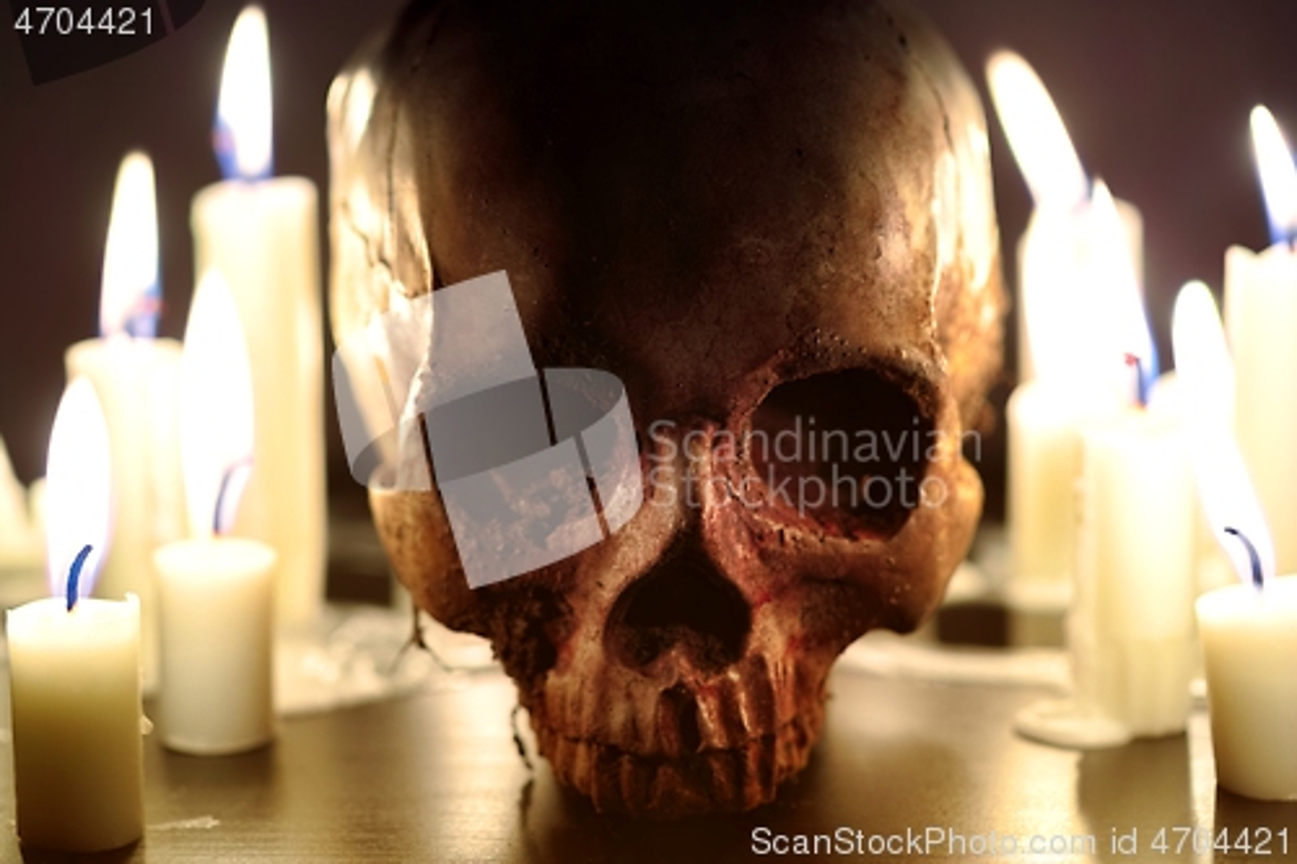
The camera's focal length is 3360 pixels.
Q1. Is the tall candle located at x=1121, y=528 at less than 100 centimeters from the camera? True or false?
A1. true

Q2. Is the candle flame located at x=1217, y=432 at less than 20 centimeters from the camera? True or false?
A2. false

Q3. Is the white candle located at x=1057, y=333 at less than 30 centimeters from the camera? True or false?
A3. false

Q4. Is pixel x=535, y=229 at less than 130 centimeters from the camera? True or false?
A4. true

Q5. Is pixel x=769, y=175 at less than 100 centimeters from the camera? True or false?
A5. true

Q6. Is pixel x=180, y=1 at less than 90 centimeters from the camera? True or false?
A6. true

